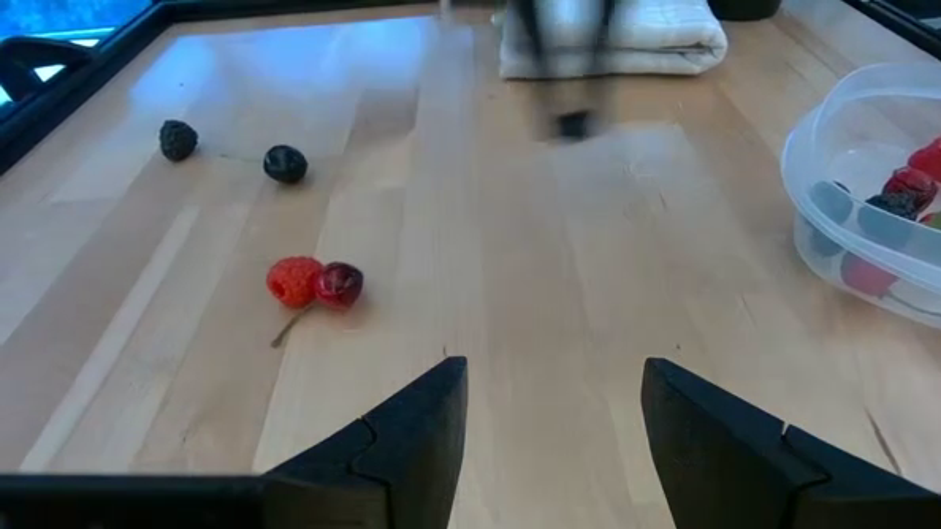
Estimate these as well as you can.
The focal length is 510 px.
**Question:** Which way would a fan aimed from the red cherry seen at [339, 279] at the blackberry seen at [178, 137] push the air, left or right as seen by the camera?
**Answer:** left

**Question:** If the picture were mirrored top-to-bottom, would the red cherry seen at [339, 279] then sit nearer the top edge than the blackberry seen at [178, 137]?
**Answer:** yes

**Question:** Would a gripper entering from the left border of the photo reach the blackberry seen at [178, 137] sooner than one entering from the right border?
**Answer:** yes

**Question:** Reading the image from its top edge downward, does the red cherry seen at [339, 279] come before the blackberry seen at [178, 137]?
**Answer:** no

